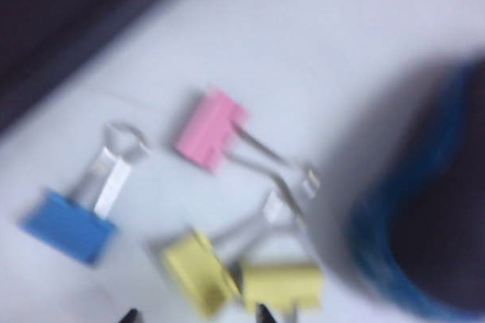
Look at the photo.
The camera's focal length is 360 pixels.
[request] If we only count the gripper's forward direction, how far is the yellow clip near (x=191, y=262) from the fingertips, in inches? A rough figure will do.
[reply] 1
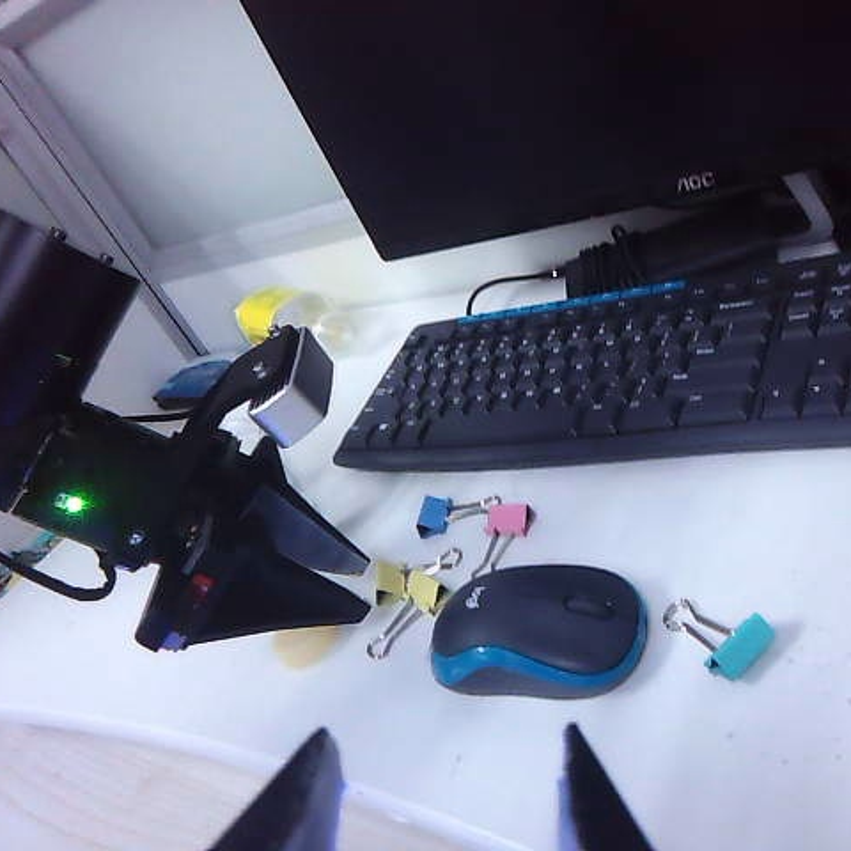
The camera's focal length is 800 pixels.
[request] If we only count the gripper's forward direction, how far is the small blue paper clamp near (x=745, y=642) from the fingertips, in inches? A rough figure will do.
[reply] 6
